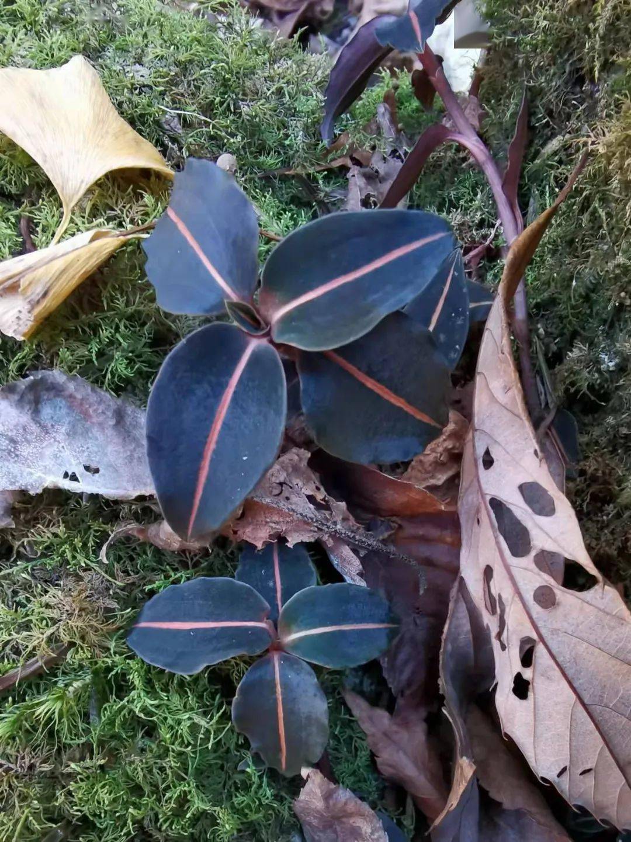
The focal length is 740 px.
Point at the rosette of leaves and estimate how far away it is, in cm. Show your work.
Pixel: (305, 315)
Endpoints: (150, 433), (453, 241)
Size in pixels = sqrt((453 - 150)^2 + (433 - 241)^2) = 359 px
Physical size ≈ 9.8 cm
Depth = focal length * physical size / size in pixels = 740 * 9.8 / 359 = 20.2 cm
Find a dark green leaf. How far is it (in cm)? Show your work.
Pixel: (214, 426)
Endpoints: (187, 539), (236, 328)
Size in pixels = sqrt((236 - 187)^2 + (539 - 328)^2) = 217 px
Physical size ≈ 5.6 cm
Depth = focal length * physical size / size in pixels = 740 * 5.6 / 217 = 19.1 cm
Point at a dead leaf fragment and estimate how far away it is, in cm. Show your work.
Pixel: (402, 751)
Endpoints: (349, 690), (441, 808)
Size in pixels = sqrt((441 - 349)^2 + (808 - 690)^2) = 150 px
Physical size ≈ 4.7 cm
Depth = focal length * physical size / size in pixels = 740 * 4.7 / 150 = 23.2 cm
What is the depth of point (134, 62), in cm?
26.2
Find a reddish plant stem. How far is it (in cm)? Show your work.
Pixel: (503, 215)
Endpoints: (425, 44), (537, 418)
Size in pixels = sqrt((537 - 425)^2 + (418 - 44)^2) = 390 px
Physical size ≈ 13.3 cm
Depth = focal length * physical size / size in pixels = 740 * 13.3 / 390 = 25.2 cm
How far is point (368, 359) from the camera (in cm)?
20.5
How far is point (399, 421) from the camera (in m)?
0.207
